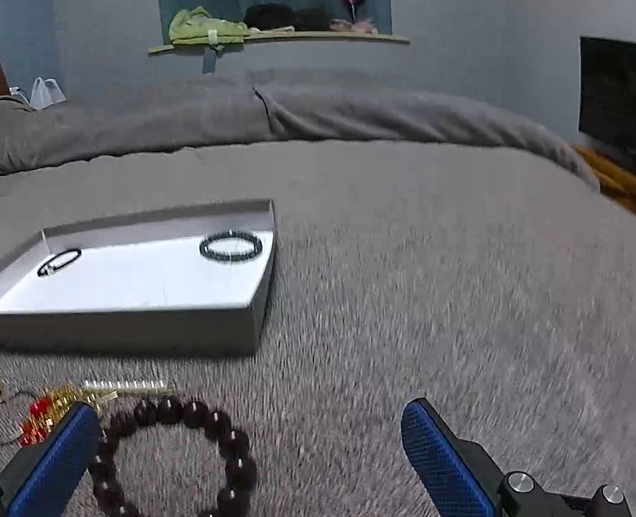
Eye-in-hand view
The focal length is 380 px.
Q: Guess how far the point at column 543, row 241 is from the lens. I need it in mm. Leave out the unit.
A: 369
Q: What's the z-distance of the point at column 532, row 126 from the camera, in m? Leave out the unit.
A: 0.779
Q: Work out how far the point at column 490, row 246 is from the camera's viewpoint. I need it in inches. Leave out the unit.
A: 14.0
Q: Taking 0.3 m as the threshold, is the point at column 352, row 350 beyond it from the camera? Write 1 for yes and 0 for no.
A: 0
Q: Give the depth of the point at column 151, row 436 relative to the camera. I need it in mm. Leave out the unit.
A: 166
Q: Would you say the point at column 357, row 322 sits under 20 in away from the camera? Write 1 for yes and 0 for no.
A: 1
